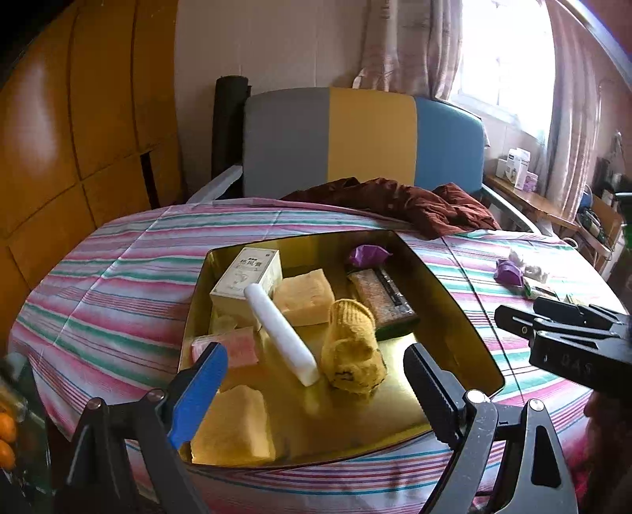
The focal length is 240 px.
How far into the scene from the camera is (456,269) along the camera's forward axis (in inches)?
14.56

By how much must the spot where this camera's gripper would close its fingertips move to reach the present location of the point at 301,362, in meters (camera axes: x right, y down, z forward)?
(-0.010, 0.029, 0.043)

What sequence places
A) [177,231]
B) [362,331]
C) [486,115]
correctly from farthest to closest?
[486,115], [177,231], [362,331]

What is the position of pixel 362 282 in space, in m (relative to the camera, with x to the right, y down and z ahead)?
(0.062, 0.007, 0.308)

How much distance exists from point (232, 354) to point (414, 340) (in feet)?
0.651

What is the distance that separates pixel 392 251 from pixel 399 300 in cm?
10.0

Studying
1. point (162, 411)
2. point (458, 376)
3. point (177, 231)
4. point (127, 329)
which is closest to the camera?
point (162, 411)

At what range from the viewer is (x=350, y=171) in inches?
36.90

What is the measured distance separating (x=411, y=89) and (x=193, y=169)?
1294 mm

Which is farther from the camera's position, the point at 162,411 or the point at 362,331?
the point at 362,331

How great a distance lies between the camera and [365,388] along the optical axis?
7.34 inches

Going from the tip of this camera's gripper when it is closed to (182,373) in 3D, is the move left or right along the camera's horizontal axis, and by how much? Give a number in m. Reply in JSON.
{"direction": "left", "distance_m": 0.054}

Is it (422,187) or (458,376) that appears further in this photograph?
(422,187)

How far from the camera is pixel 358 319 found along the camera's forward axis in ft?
0.652

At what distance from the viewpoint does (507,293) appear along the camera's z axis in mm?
322

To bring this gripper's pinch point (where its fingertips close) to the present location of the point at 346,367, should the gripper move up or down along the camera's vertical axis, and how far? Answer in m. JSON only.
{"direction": "down", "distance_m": 0.036}

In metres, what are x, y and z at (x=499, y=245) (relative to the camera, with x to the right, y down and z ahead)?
(0.443, -0.074, 0.453)

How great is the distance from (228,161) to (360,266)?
0.991 metres

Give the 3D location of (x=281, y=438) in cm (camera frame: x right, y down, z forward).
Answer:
(-2.9, 14.0, 17.6)

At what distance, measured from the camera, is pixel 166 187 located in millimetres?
1063

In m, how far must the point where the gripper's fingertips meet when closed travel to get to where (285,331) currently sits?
0.063

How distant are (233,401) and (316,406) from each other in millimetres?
79

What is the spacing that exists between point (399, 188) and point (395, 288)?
29.7cm

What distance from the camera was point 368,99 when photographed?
31.75 inches

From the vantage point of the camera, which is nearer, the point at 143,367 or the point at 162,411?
the point at 162,411

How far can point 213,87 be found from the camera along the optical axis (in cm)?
94.1

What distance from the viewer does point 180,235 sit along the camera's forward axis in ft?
1.495
